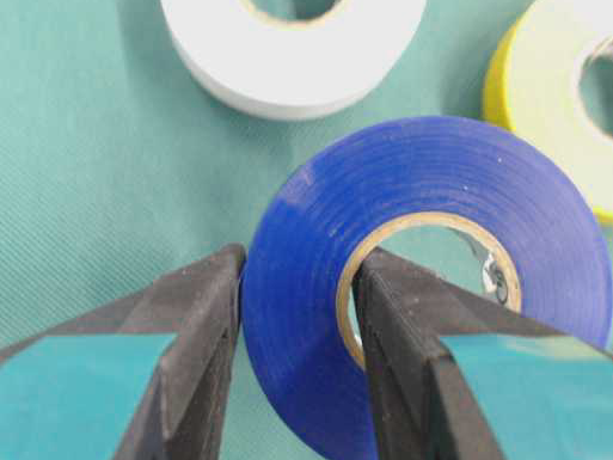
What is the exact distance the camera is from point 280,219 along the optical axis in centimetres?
14.6

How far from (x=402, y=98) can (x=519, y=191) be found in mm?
96

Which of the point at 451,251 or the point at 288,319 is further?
the point at 451,251

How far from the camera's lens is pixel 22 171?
0.216m

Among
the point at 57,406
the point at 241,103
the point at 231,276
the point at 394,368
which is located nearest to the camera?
the point at 57,406

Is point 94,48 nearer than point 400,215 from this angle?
No

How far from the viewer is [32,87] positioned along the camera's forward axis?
0.219 m

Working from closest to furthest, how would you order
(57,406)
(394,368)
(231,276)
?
(57,406), (394,368), (231,276)

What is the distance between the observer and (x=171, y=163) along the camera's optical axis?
0.223 metres

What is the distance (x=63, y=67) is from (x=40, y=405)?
161 mm

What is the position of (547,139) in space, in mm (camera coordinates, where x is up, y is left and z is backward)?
(26, -68, -217)

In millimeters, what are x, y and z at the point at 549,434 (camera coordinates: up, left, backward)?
(-20, -24, -76)

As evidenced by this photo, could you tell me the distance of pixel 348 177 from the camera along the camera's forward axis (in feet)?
0.479

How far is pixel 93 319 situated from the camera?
4.44 inches

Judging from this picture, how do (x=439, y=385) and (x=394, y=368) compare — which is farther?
(x=394, y=368)

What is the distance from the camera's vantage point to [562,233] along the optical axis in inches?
5.70

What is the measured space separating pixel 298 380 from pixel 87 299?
0.297 feet

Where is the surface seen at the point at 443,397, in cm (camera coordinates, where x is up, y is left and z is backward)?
(-1.9, -1.6, -8.8)

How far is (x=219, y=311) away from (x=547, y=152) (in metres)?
0.124

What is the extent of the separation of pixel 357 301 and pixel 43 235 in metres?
0.103

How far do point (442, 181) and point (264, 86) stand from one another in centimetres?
8.0

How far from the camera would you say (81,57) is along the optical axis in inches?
8.76

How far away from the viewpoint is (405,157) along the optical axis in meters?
0.145
